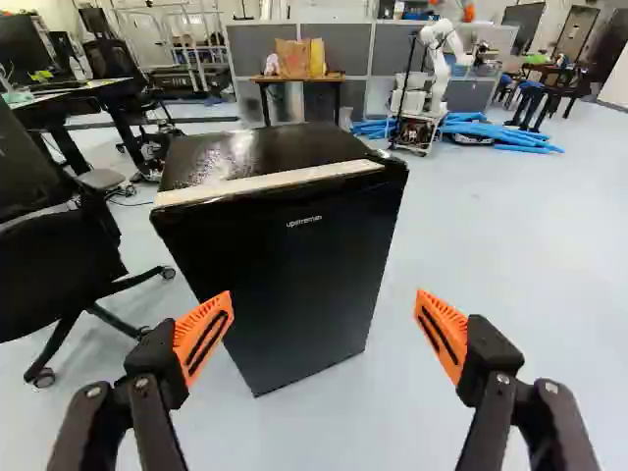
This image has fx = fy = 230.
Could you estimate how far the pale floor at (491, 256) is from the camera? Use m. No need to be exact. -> Looks like 1.48 meters.
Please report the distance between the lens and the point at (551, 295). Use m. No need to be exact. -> Maybe 1.24 meters.
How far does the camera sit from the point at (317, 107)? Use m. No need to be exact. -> Approximately 3.03 meters.
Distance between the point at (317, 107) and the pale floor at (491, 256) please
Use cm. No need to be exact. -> That's roughly 269 centimeters.
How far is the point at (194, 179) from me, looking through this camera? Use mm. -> It's 429 millimeters away.
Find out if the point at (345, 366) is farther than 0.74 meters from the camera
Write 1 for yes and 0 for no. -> 1
